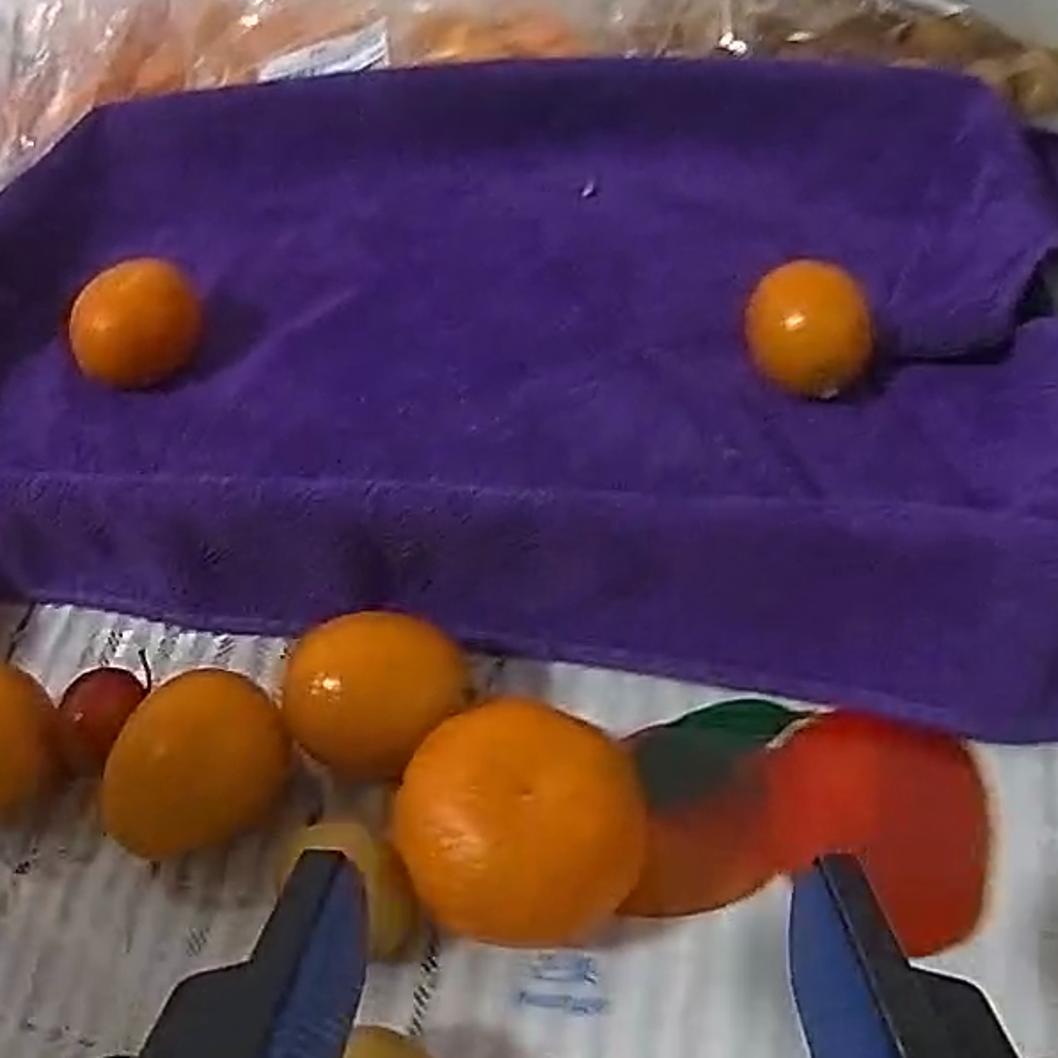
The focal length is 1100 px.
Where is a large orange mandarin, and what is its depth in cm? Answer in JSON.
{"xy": [521, 808], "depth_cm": 16.8}
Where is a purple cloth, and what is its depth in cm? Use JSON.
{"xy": [471, 391], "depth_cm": 27.6}
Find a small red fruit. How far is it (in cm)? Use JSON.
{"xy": [96, 705], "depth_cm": 20.6}
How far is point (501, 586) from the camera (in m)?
0.214
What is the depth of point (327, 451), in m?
0.268
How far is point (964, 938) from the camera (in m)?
0.178
